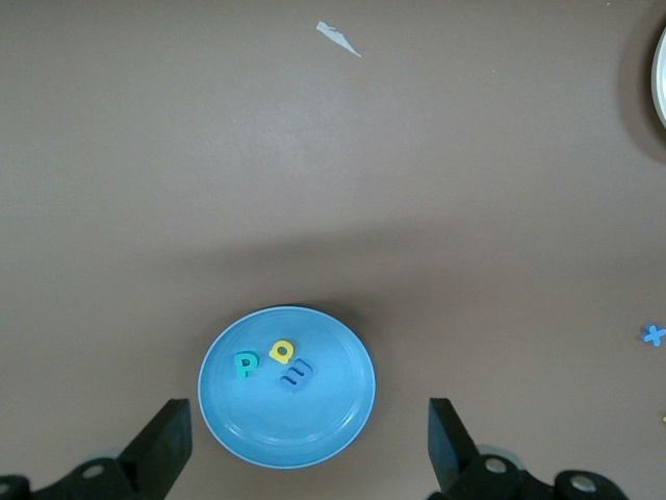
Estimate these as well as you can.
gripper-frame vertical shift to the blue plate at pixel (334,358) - 0.09 meters down
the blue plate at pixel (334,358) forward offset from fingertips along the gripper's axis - 0.30 meters
